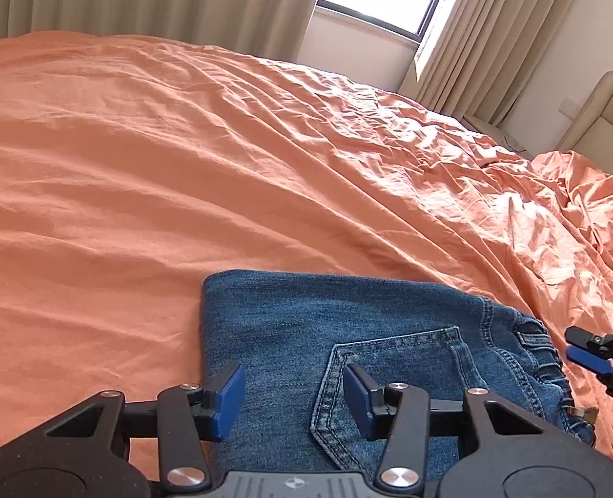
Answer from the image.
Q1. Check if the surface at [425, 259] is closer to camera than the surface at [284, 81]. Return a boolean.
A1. True

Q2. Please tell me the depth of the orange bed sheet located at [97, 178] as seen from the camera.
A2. 307 mm

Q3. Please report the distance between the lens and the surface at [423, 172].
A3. 596 mm

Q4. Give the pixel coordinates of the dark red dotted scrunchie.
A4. The camera can't see the dark red dotted scrunchie from here.

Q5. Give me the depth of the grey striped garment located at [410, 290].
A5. The camera can't see the grey striped garment from here.

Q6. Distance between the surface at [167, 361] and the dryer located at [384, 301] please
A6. I can't tell, because I don't see any dryer.

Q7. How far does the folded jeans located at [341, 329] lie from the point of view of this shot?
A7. 245 mm

